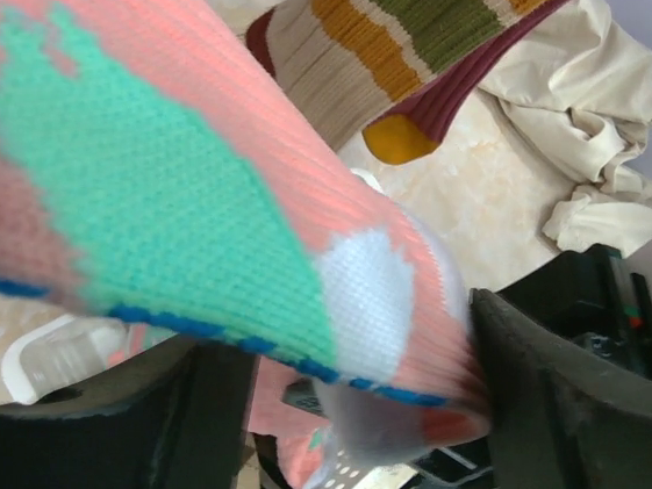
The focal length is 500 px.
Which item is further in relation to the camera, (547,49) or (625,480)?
(547,49)

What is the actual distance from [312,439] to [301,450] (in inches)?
0.40

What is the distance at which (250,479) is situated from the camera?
1.183 ft

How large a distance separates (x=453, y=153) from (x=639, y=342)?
0.48 m

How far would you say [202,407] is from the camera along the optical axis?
0.10 meters

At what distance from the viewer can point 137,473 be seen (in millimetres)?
71

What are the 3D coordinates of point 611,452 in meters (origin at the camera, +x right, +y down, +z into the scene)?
(0.036, 0.026, 0.061)

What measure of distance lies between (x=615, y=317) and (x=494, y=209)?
1.565ft

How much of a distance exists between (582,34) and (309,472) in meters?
0.57

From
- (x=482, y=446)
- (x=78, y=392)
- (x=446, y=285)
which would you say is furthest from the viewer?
(x=482, y=446)

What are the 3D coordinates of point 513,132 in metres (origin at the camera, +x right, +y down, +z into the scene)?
(0.251, -0.149, 0.650)

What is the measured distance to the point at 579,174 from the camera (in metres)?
0.63

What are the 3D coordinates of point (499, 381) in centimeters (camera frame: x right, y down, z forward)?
(4.0, 3.1, 11.2)

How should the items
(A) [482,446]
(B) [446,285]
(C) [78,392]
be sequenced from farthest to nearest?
(A) [482,446], (B) [446,285], (C) [78,392]

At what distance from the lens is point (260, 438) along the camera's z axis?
369mm

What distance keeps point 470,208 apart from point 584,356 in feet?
1.69

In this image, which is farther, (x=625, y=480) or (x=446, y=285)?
(x=446, y=285)

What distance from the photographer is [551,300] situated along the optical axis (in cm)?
15.5

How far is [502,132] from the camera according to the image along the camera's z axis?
64.2 centimetres

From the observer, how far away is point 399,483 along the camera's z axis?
461 millimetres

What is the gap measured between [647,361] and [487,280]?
17.21 inches

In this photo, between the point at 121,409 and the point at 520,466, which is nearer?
the point at 121,409

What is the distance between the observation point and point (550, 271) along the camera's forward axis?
0.16 metres
